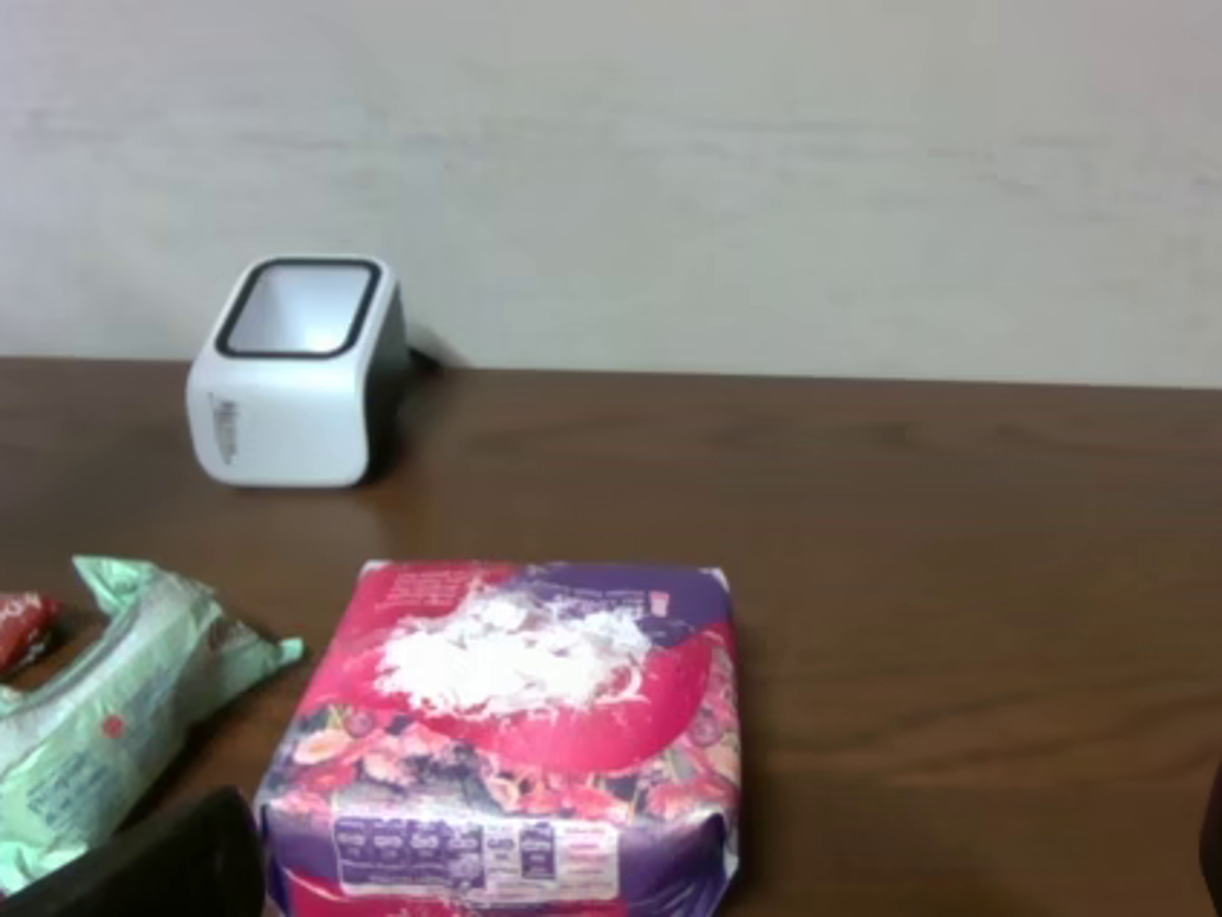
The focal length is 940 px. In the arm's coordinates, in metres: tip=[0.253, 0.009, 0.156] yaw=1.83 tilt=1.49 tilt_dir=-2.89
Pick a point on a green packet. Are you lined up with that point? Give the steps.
Green packet: pixel (50, 754)
Where the gripper would land if lowered straight down: below the picture
Error right in the picture ≈ -0.192 m
Error up in the picture ≈ 0.136 m
Picture right, in the arm's axes = (cos(yaw), sin(yaw)) = (cos(1.83), sin(1.83)) = (-0.256, 0.967)
Picture up, in the arm's axes = (-sin(yaw), cos(yaw)) = (-0.967, -0.256)
Move = error right · picture right + error up · picture up = -0.192 · (-0.256, 0.967) + 0.136 · (-0.967, -0.256) = (-0.082, -0.220) m
Target = tip + move = (0.253, 0.009) + (-0.082, -0.220) = (0.171, -0.211) m
Distance to move = √((-0.082)² + (-0.220)²) = 0.235 m
Lined up (within 0.02 m)? 0.235 ≥ 0.02, so no
